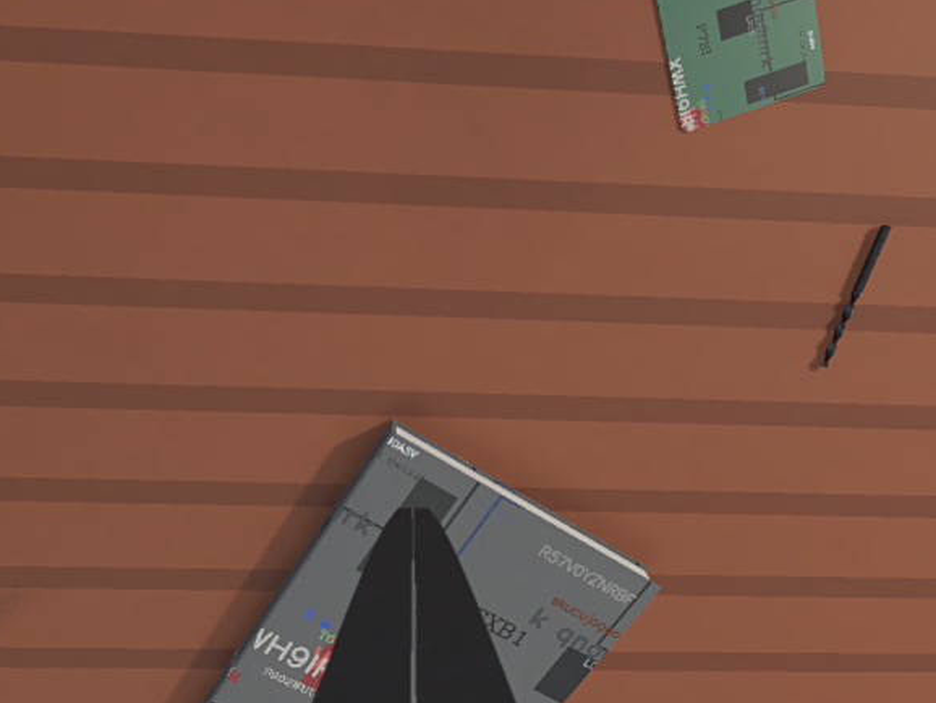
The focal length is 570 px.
The gap between the jaw tips and the card is about 20.1 cm.
Relative to the end effector, the book falls on the right.
From the end effector fingertips to the spot at pixel (276, 616) it is 12.4 cm.
